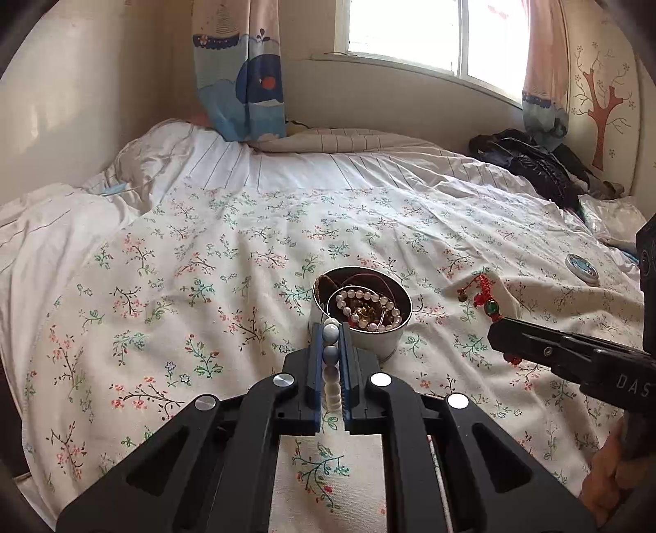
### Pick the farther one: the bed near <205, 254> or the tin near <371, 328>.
bed

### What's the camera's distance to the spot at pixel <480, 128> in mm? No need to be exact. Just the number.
992

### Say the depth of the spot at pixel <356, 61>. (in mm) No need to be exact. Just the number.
828

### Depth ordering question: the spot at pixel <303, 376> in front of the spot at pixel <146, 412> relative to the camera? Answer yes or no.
yes

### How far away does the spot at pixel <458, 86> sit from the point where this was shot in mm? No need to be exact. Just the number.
885

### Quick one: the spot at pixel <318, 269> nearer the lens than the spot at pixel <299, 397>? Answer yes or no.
no

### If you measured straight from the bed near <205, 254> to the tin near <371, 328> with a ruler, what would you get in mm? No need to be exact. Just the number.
244

